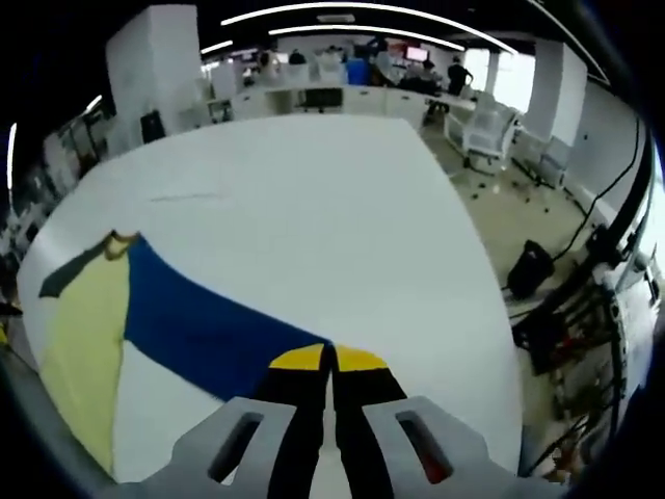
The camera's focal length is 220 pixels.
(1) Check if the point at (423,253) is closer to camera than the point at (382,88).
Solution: yes
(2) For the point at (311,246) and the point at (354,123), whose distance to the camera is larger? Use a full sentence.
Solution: Ranking the point at (311,246) and the point at (354,123) by depth, the farther comes out as the point at (354,123).
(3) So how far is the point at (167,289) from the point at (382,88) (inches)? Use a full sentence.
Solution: Going straight from the point at (167,289) to the point at (382,88) covers 86.7 inches.
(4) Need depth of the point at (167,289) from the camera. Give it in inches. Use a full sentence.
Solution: Looking through the camera, the point at (167,289) is about 9.8 inches away.
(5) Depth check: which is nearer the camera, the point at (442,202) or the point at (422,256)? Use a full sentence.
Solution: Of the point at (442,202) and the point at (422,256), the shallower in depth is the point at (422,256).
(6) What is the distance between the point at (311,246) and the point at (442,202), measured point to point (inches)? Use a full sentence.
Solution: The Euclidean distance from the point at (311,246) to the point at (442,202) measures 10.5 inches.
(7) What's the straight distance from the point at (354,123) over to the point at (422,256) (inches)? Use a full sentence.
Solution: Going straight from the point at (354,123) to the point at (422,256) covers 24.5 inches.
